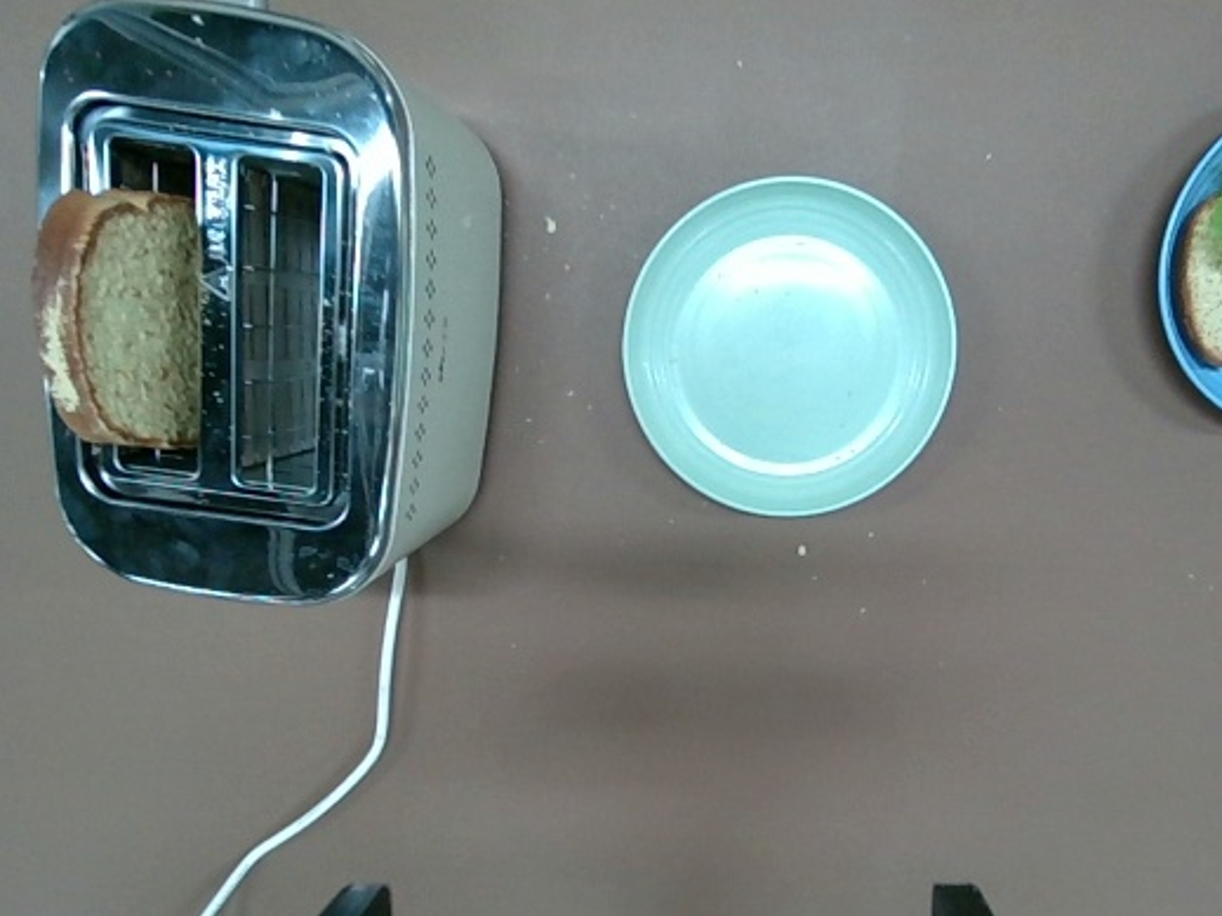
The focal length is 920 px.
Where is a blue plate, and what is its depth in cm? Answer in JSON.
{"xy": [792, 323], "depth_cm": 55.9}
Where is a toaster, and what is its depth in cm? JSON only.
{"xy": [347, 201], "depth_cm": 37.5}
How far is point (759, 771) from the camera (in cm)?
63.7
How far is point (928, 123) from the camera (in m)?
0.537
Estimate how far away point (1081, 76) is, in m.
0.531
